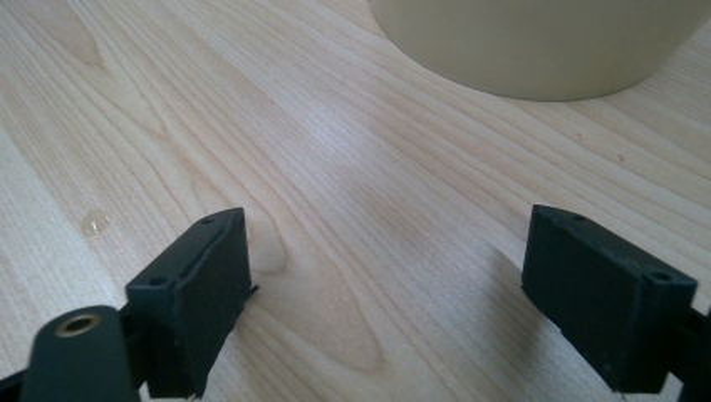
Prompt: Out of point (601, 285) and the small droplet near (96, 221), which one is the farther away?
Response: The small droplet near (96, 221)

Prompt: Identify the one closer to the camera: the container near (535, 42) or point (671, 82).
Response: The container near (535, 42)

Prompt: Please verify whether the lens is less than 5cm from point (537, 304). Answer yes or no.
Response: No

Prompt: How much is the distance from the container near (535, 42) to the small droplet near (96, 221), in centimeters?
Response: 15cm

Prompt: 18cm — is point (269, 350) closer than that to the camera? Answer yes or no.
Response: Yes

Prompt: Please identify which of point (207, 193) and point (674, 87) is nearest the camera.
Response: Point (207, 193)

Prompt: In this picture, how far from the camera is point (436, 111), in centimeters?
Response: 13cm

